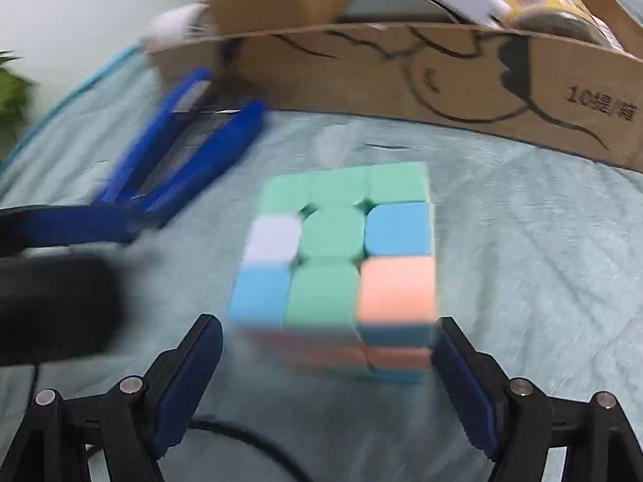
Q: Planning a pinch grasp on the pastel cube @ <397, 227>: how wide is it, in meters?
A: Approximately 0.021 m.
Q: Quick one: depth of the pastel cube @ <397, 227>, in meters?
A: The camera is 0.100 m from the pastel cube @ <397, 227>.
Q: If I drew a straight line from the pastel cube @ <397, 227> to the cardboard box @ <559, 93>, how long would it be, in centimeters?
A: 13.4 cm
